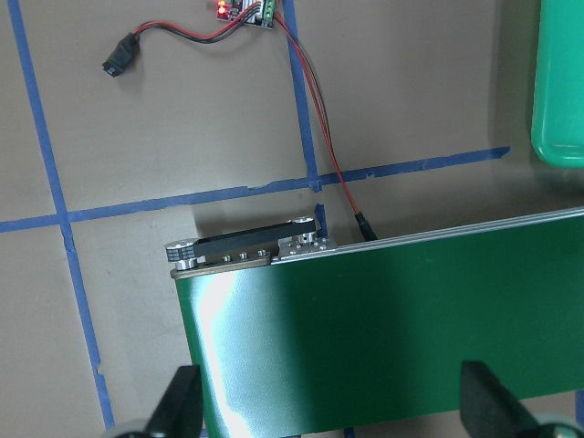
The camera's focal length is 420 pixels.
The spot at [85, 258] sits 403 millimetres from the camera.
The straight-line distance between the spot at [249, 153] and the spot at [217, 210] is 61 millimetres.
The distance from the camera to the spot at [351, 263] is 331 millimetres.
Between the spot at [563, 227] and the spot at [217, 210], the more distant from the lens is the spot at [217, 210].
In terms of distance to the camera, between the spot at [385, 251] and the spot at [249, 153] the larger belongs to the spot at [249, 153].
